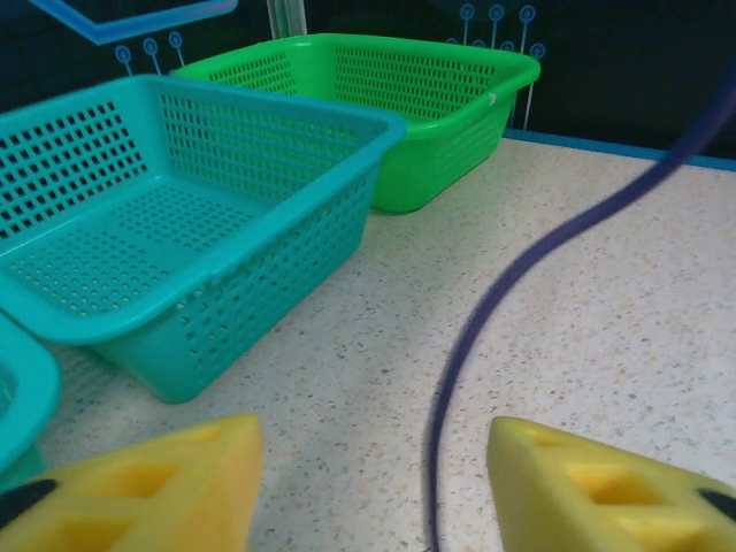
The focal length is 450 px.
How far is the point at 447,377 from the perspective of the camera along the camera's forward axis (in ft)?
0.896

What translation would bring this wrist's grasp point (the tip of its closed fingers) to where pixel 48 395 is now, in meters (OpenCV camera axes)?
(-0.109, 0.006, 0.056)

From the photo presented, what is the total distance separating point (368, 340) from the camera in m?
0.302

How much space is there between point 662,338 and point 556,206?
17.3 centimetres

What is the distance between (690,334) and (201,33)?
61.2 cm

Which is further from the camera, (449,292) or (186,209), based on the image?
(186,209)

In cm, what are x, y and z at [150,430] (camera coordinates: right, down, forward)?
(-12.6, 9.0, 25.7)

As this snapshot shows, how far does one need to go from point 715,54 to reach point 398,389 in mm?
485

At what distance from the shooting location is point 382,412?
0.846 ft

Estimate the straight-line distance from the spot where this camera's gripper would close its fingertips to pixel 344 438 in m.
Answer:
0.164

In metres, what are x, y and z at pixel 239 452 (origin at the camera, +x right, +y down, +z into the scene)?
(-0.023, 0.032, 0.082)

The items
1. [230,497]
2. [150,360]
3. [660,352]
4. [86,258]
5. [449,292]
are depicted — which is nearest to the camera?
[230,497]

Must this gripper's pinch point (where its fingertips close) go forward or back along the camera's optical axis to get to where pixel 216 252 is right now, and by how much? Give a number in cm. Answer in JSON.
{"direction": "forward", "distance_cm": 11.6}

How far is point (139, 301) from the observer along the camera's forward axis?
0.604 ft

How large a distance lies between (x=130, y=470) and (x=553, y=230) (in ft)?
1.213

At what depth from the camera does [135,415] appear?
26.6 centimetres

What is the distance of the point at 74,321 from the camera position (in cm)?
17.7

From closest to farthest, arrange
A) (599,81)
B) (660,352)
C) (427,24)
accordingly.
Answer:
(660,352)
(599,81)
(427,24)

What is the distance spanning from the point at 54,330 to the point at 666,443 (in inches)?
11.56

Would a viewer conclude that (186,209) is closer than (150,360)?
No

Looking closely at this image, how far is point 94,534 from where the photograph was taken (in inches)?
2.38

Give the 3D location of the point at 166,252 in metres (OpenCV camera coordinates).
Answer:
(-0.177, -0.020, 0.391)

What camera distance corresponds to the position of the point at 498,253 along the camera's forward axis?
370 millimetres

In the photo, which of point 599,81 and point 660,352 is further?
point 599,81

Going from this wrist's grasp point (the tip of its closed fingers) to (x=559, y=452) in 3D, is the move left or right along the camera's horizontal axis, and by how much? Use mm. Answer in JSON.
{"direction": "right", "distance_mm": 31}

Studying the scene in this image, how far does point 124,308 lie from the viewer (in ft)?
0.594

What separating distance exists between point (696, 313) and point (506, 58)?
0.331 metres
